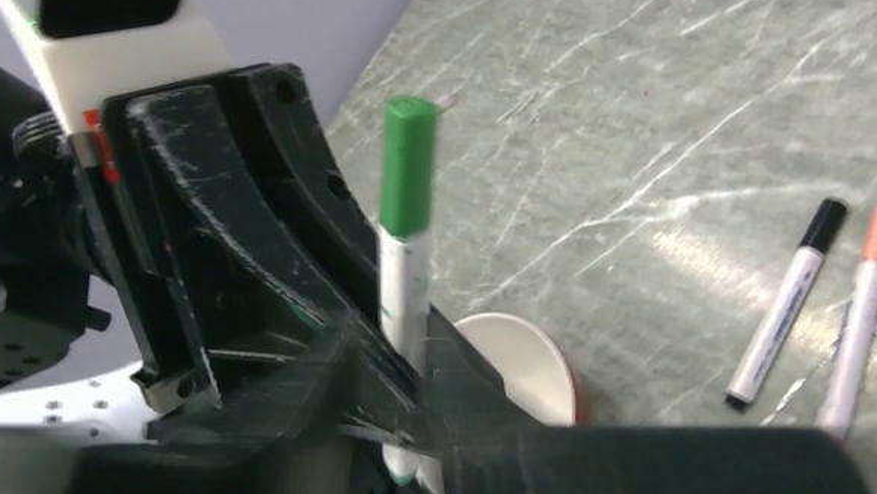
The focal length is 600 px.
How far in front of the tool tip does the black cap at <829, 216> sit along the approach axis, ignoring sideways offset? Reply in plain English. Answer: For the fingertips to be even with the black cap at <829, 216>, the arm must advance 13.6 cm.
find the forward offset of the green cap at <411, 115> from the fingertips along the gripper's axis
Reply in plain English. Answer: Projected onto the approach axis, the distance from the fingertips to the green cap at <411, 115> comes to 2.1 cm.
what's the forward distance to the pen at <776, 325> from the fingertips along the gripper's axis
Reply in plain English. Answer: Along where the gripper points, the separation between its tips and the pen at <776, 325> is 9.1 cm.
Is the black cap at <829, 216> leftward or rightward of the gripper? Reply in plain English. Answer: The black cap at <829, 216> is positioned to the gripper's right.
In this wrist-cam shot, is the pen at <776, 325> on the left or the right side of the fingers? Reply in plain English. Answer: With respect to the fingers, the pen at <776, 325> is located on the right.
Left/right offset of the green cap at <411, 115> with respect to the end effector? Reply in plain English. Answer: Measured sideways from the fingers, the position of the green cap at <411, 115> is 0.6 cm right.
